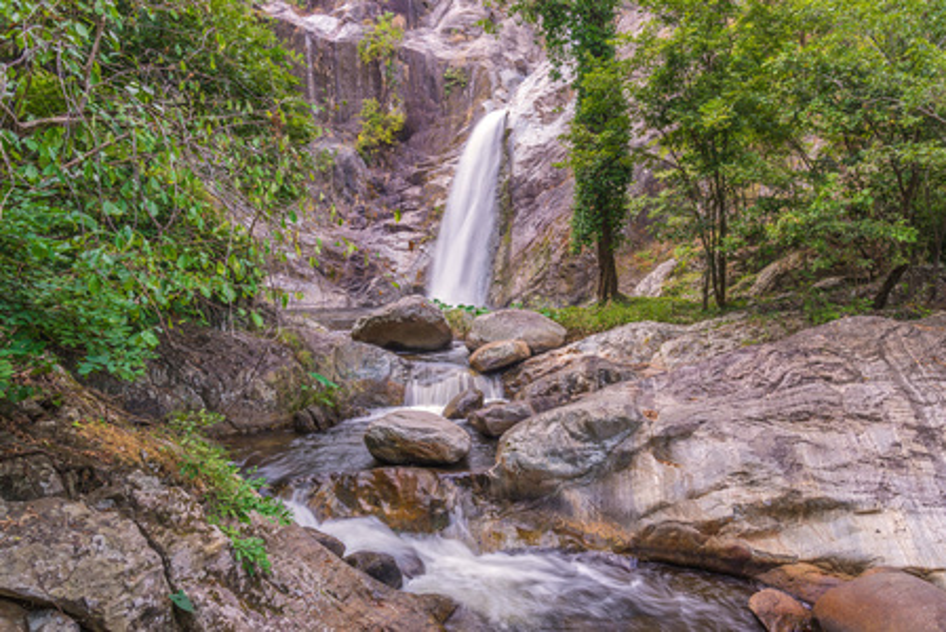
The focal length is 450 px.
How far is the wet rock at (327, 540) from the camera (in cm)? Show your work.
Edges: (303, 526), (344, 555)
Actual size ≈ 47.0 cm
Size in the image = √((344 - 303)² + (555 - 526)²) = 50 px
Depth = focal length · actual size / size in the image = 450 · 47.0 / 50 = 423.0 cm
